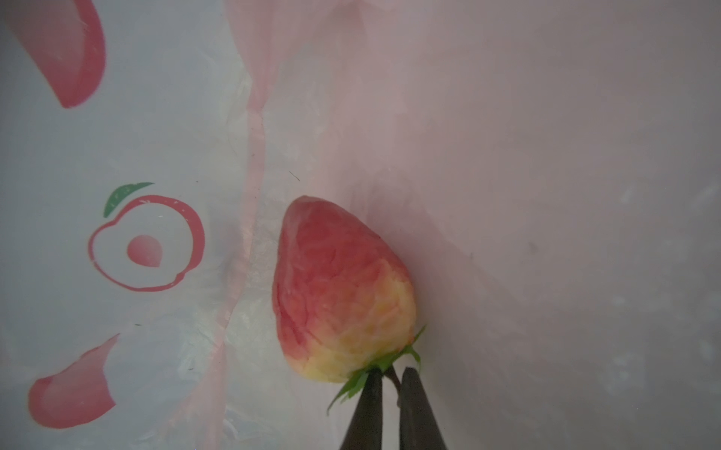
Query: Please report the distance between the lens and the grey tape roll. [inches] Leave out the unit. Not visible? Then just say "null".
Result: null
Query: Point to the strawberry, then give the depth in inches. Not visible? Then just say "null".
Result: (339,291), 3 inches
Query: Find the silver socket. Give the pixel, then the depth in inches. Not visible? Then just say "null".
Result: null
